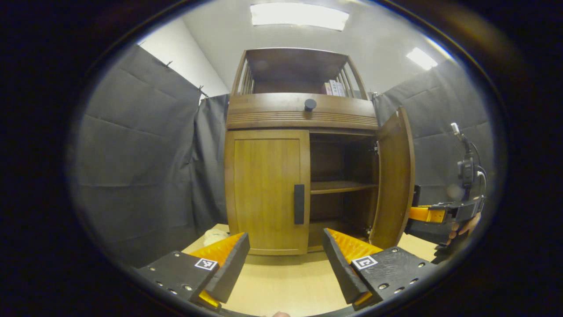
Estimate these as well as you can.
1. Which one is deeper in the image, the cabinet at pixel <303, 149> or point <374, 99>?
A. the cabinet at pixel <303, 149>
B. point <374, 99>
B. point <374, 99>
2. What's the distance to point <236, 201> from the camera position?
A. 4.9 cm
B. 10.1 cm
B. 10.1 cm
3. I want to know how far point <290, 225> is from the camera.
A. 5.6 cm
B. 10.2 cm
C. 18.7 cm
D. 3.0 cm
B. 10.2 cm
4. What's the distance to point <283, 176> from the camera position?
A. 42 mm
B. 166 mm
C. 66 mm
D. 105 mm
D. 105 mm
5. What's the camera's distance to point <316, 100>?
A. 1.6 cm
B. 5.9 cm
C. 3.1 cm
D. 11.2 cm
D. 11.2 cm
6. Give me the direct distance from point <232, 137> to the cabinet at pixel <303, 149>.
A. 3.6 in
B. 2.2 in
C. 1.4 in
B. 2.2 in
